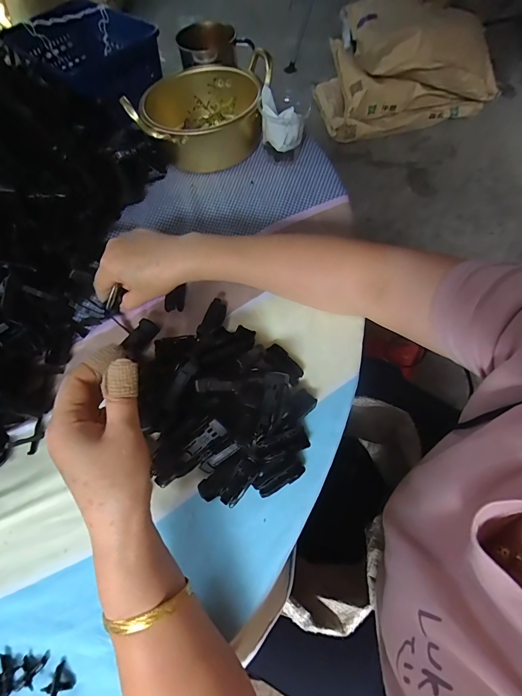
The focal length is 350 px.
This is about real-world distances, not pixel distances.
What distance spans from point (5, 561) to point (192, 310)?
0.289 metres

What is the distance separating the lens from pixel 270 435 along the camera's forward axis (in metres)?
0.323

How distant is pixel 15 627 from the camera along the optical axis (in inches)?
11.02

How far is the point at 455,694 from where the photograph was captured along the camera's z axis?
18.3 centimetres

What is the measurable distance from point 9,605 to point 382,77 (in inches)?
89.23

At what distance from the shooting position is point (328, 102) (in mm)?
1951

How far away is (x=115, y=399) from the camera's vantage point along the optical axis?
23.4cm

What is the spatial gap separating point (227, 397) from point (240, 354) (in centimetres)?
4.2

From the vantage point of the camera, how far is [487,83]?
183.8 cm

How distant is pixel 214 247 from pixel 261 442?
0.634 ft

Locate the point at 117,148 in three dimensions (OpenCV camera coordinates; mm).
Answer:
(-196, -273, 477)

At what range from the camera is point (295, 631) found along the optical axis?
1.417 feet

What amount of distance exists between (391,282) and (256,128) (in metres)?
0.337

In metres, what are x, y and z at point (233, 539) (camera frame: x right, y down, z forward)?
(-0.024, 0.166, 0.302)

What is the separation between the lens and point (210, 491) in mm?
304

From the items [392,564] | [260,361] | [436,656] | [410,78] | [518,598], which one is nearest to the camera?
[518,598]

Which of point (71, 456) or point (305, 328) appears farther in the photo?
point (305, 328)

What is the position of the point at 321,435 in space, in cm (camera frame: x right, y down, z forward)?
(5.8, 8.4, 33.4)

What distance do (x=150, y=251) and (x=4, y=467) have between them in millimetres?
250

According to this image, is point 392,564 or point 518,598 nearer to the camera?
point 518,598

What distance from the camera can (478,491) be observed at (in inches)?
9.30

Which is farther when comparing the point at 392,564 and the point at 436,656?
the point at 392,564

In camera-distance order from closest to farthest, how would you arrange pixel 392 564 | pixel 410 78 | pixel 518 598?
pixel 518 598 < pixel 392 564 < pixel 410 78
